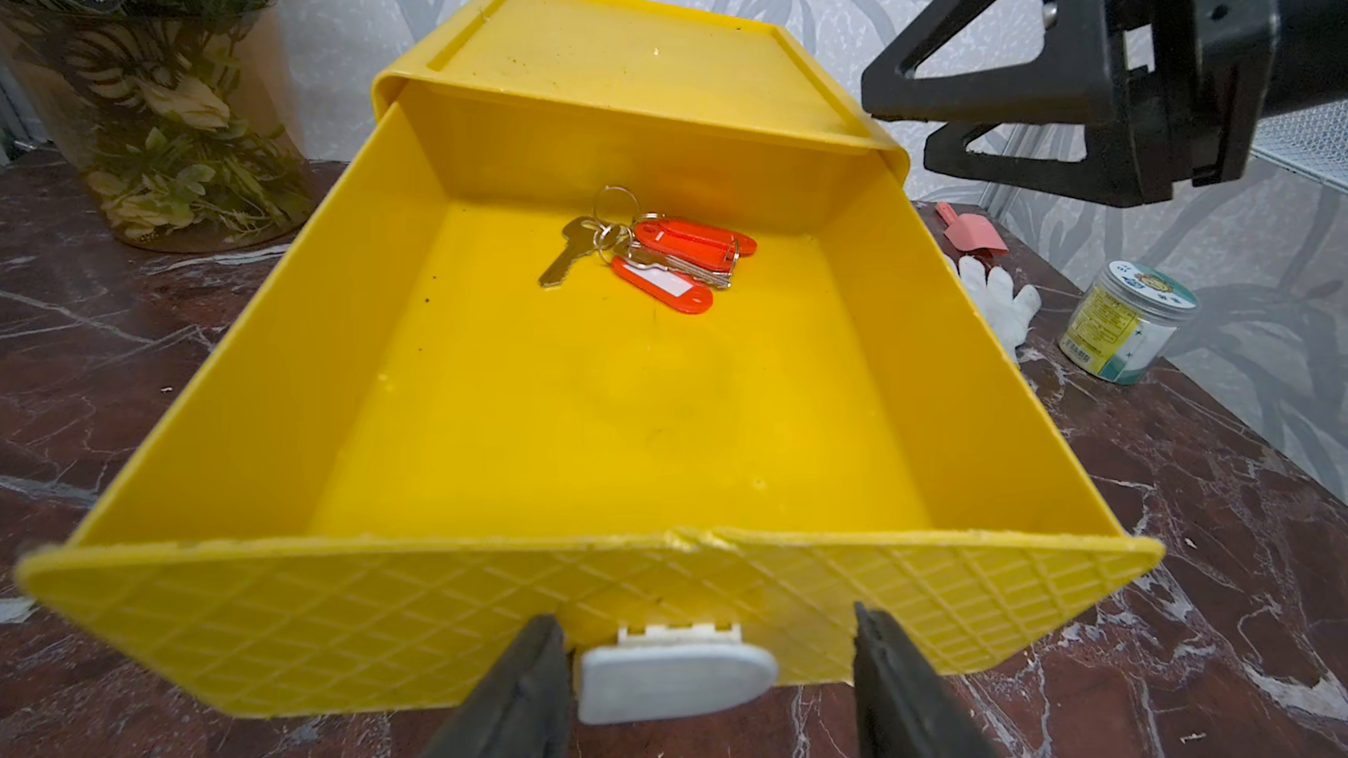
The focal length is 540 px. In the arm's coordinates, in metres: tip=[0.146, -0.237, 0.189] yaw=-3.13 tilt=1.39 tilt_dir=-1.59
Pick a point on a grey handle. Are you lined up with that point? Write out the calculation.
Grey handle: pixel (675, 677)
Spot straight below the gripper: (702, 657)
Offset right in the picture ≈ -0.004 m
Offset up in the picture ≈ -0.001 m
Picture right, in the arm's axes = (cos(yaw), sin(yaw)) = (cos(-3.13), sin(-3.13)) = (-1.000, -0.012)
Picture up, in the arm's axes = (-sin(yaw), cos(yaw)) = (0.012, -1.000)
Move = offset right × picture right + offset up × picture up = -0.004 × (-1.000, -0.012) + (-0.001) × (0.012, -1.000) = (0.004, 0.001) m
Goal = tip + move = (0.146, -0.237) + (0.004, 0.001) = (0.150, -0.236) m
Length of the move = √(0.004² + 0.001²) = 0.004 m
Lined up (within 0.02 m)? 0.004 < 0.02, so yes
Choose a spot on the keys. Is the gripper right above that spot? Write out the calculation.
Keys: pixel (659, 252)
Spot straight below the gripper: (702, 657)
Offset right in the picture ≈ -0.018 m
Offset up in the picture ≈ 0.164 m
Picture right, in the arm's axes = (cos(yaw), sin(yaw)) = (cos(-3.13), sin(-3.13)) = (-1.000, -0.012)
Picture up, in the arm's axes = (-sin(yaw), cos(yaw)) = (0.012, -1.000)
Move = offset right × picture right + offset up × picture up = -0.018 × (-1.000, -0.012) + 0.164 × (0.012, -1.000) = (0.020, -0.164) m
Goal = tip + move = (0.146, -0.237) + (0.020, -0.164) = (0.166, -0.401) m
Length of the move = √(0.020² + (-0.164)²) = 0.165 m
Lined up (within 0.02 m)? 0.165 ≥ 0.02, so no
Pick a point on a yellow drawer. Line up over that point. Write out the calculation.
Yellow drawer: pixel (527, 605)
Spot straight below the gripper: (702, 657)
Offset right in the picture ≈ -0.032 m
Offset up in the picture ≈ 0.002 m
Picture right, in the arm's axes = (cos(yaw), sin(yaw)) = (cos(-3.13), sin(-3.13)) = (-1.000, -0.012)
Picture up, in the arm's axes = (-sin(yaw), cos(yaw)) = (0.012, -1.000)
Move = offset right × picture right + offset up × picture up = -0.032 × (-1.000, -0.012) + 0.002 × (0.012, -1.000) = (0.032, -0.002) m
Goal = tip + move = (0.146, -0.237) + (0.032, -0.002) = (0.178, -0.239) m
Length of the move = √(0.032² + (-0.002)²) = 0.032 m
Lined up before moving (within 0.02 m)? 0.032 ≥ 0.02, so no
